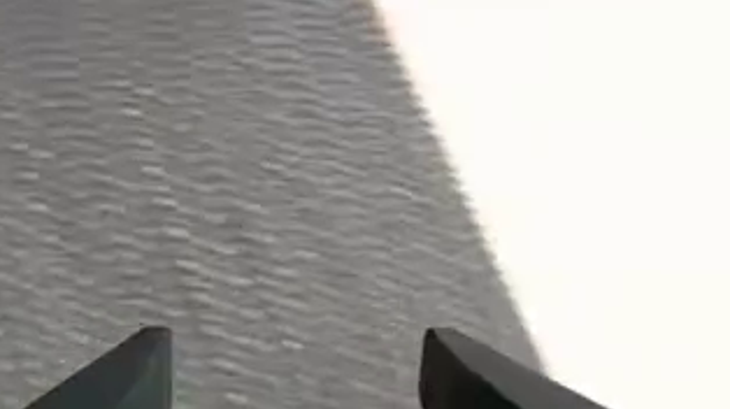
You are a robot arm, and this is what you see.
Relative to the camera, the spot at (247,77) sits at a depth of 25 cm.
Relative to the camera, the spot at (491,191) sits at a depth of 26 cm.
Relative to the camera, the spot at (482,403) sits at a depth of 9 cm.
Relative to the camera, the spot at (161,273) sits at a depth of 22 cm.
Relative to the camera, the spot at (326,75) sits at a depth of 26 cm.
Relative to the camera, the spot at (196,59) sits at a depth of 24 cm.
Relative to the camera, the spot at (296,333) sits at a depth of 23 cm.
